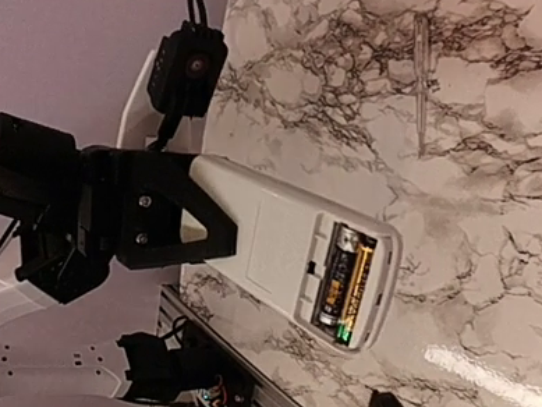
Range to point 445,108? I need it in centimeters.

38.4 cm

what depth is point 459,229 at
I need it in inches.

14.5 in

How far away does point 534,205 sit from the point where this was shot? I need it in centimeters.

31.5 cm

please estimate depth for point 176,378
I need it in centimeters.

59.9 cm

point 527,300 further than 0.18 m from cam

yes

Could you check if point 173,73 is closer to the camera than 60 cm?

yes

